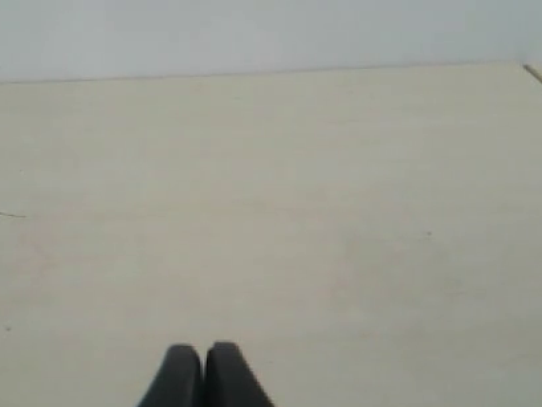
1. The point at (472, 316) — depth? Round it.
Its depth is about 38 cm.
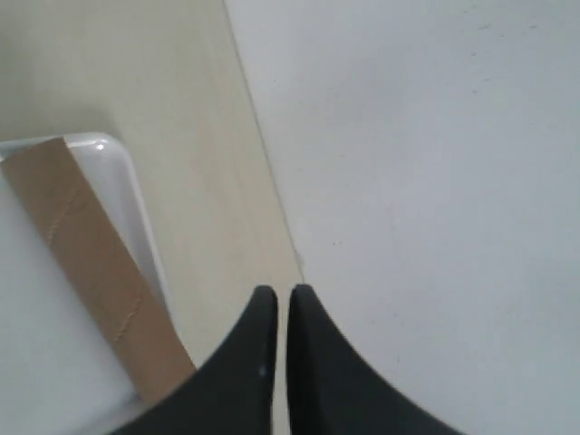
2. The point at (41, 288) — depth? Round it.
Its depth is about 36 cm.
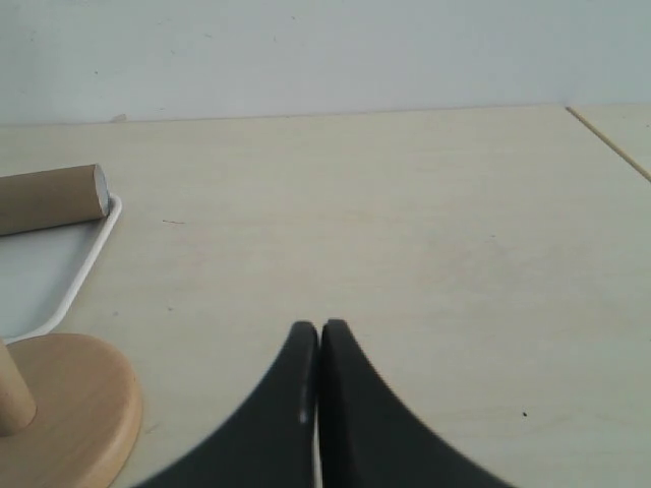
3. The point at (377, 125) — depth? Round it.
Its depth is about 63 cm.
